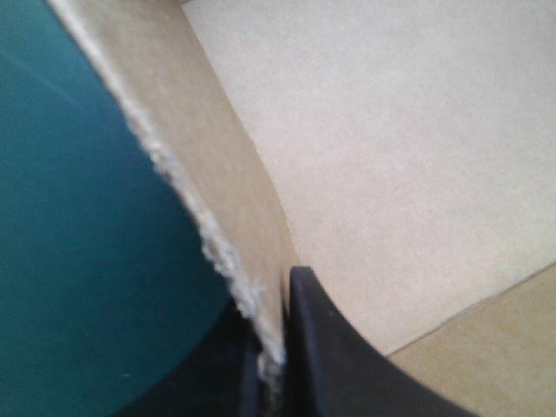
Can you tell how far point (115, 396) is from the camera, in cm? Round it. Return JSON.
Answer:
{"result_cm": 18}
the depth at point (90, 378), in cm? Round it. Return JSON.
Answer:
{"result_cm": 18}
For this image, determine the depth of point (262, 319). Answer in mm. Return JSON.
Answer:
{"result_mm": 77}
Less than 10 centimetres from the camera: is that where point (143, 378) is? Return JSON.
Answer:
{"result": false}
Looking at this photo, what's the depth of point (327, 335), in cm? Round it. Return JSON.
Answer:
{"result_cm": 8}
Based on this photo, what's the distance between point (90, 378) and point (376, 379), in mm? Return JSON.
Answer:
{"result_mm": 157}
